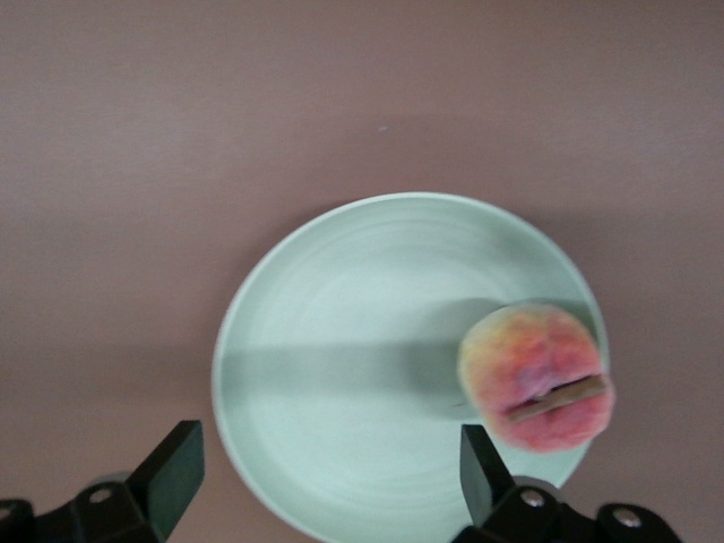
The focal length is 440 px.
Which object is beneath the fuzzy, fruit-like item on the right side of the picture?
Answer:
It is a pale green plate.
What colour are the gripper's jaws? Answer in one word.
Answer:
Black
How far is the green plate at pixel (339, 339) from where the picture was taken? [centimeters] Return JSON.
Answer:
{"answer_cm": 27}
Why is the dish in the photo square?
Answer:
The dish isn't square; it's round.
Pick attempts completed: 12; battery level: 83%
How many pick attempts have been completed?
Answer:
12 pick attempts
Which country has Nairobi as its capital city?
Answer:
Nairobi is the capital of Kenya.
